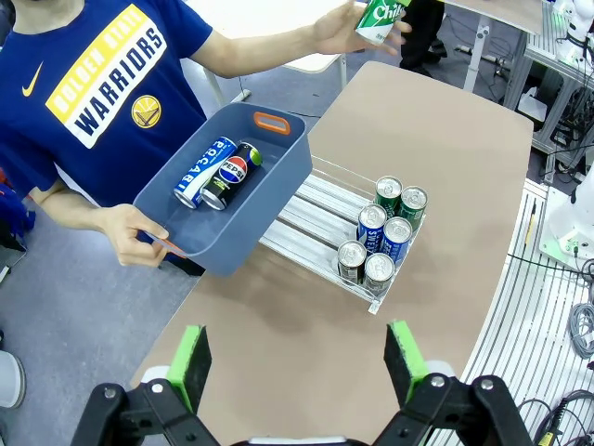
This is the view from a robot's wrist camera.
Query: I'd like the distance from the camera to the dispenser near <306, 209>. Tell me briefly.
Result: 30.7 in from the camera.
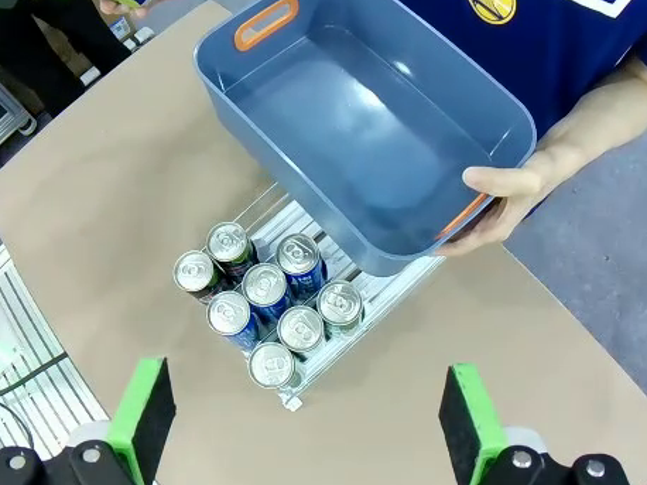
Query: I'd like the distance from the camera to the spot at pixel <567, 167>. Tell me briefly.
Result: 17.5 in from the camera.
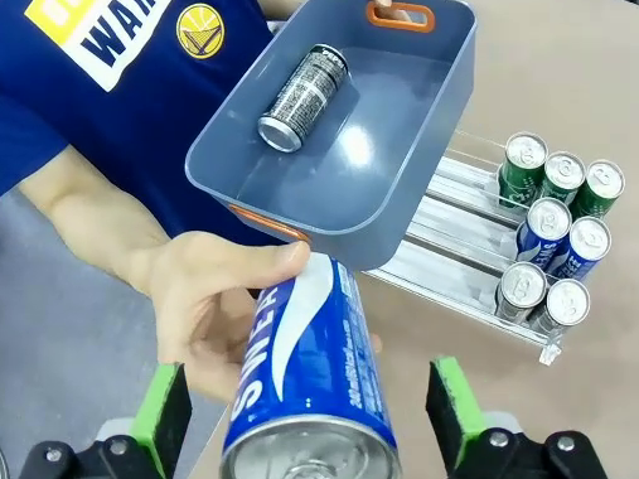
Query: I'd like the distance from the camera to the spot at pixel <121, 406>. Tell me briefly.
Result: 63.7 in from the camera.
